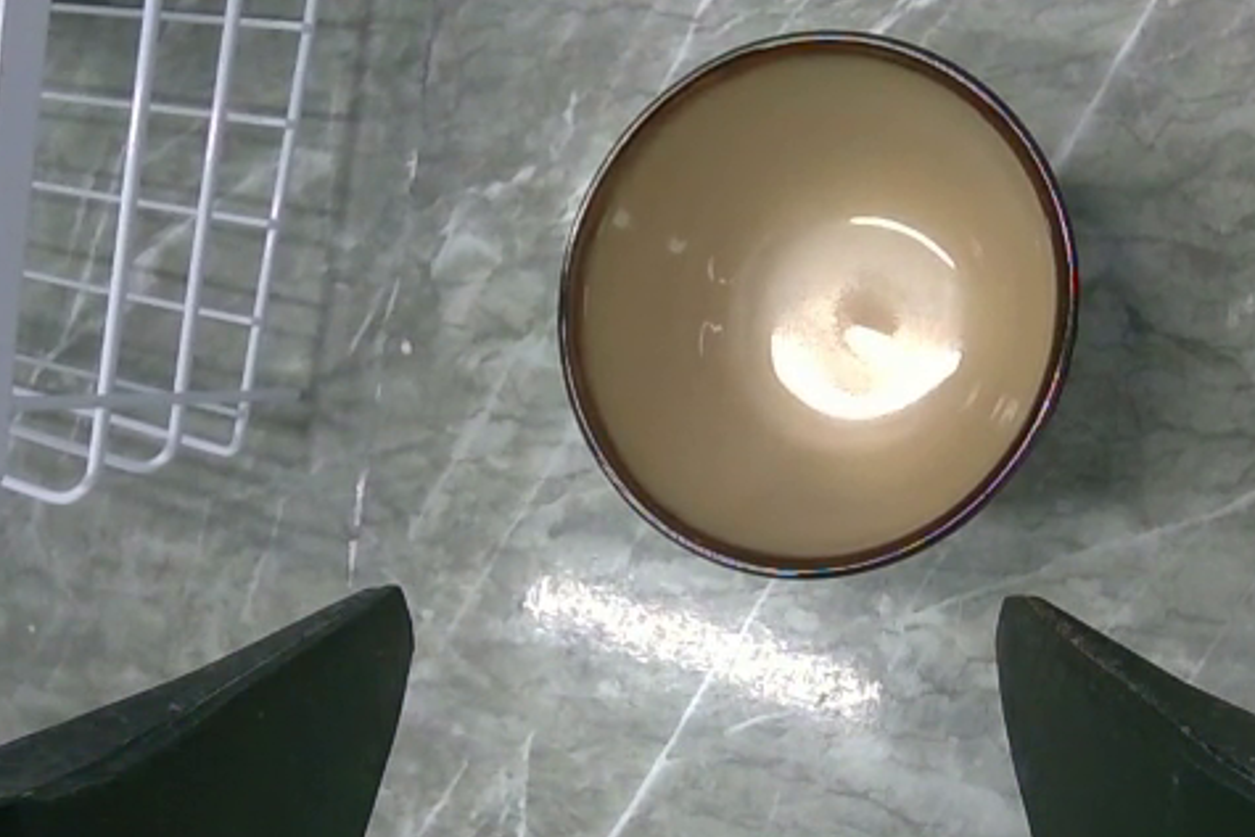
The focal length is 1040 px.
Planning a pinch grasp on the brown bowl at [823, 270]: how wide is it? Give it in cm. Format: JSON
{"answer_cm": 11.1}
